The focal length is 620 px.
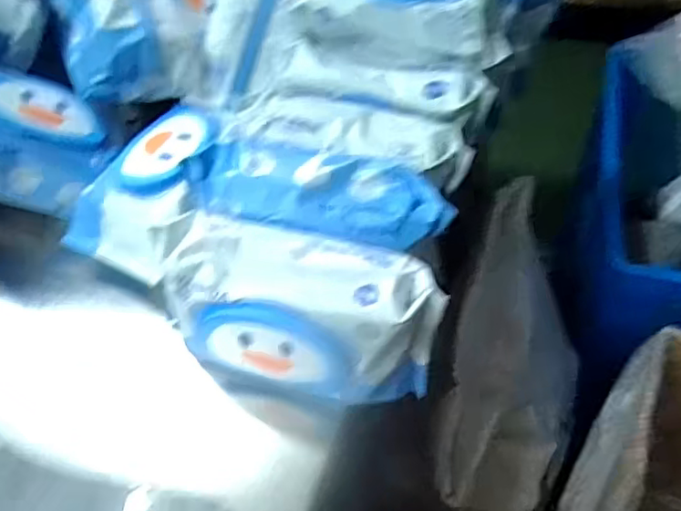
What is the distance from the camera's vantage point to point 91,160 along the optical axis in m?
0.541

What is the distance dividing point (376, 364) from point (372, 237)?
0.289 ft

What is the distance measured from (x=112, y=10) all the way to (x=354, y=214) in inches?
11.62

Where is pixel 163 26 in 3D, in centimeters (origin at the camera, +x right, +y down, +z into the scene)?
(-16.1, -20.8, 55.5)

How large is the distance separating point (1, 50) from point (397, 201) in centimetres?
39.1

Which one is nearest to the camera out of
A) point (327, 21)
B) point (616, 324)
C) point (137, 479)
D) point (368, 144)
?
point (137, 479)

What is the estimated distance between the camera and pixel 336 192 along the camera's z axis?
455 millimetres

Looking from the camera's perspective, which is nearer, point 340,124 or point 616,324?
point 340,124

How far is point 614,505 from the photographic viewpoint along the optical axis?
541 millimetres

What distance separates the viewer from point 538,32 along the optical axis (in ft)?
2.131

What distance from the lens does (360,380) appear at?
43.1 centimetres

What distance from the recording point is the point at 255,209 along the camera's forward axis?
45.8 cm

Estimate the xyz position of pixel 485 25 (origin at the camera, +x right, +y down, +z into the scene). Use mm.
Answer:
(120, -191, 522)

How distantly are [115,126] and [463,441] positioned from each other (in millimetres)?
502

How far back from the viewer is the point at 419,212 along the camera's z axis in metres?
0.445

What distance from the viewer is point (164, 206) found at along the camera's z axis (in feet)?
1.660

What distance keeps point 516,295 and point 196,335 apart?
54.2cm

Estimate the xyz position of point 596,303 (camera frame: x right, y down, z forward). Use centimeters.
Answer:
(42.6, 8.0, 106.4)

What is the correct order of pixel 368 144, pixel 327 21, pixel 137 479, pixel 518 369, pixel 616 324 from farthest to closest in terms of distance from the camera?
pixel 616 324
pixel 518 369
pixel 327 21
pixel 368 144
pixel 137 479

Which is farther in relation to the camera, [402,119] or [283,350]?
[402,119]

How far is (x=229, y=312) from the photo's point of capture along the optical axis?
0.410 meters

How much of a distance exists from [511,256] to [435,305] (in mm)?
494

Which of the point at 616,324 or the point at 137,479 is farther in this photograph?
the point at 616,324
